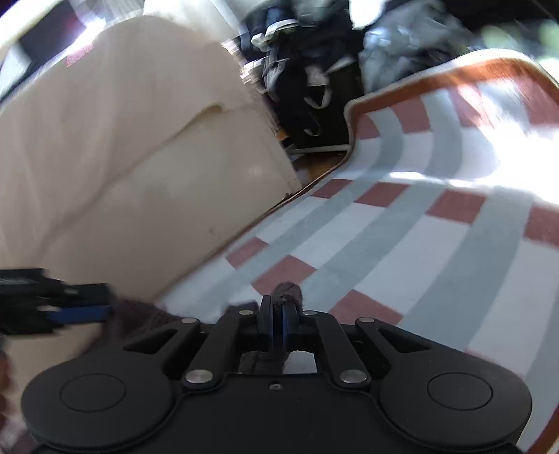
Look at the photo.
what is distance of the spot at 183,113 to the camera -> Looks like 15.8in.
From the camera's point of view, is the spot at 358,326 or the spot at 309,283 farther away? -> The spot at 309,283 is farther.
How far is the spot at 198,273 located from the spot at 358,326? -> Just about 15.6in.
